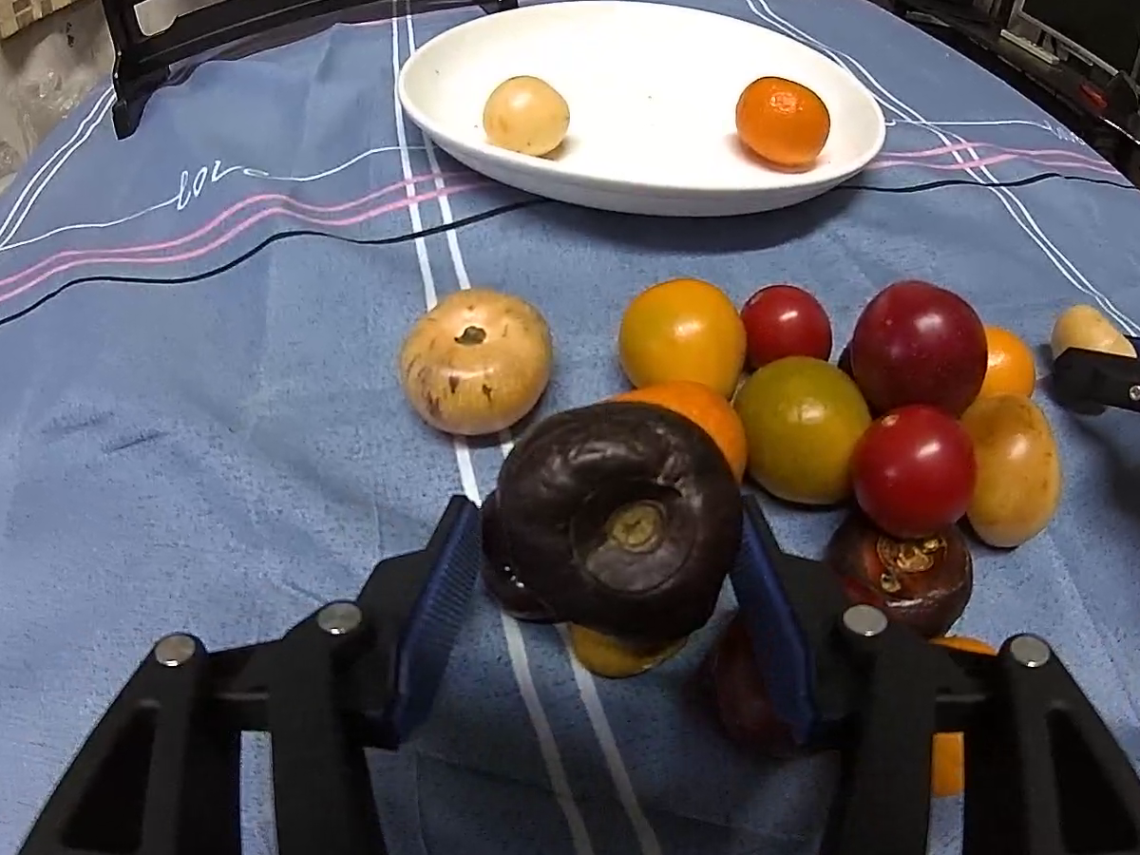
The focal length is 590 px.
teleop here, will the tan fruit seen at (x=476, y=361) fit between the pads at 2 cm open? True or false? false
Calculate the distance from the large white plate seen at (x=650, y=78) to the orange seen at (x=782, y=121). 12.2 cm
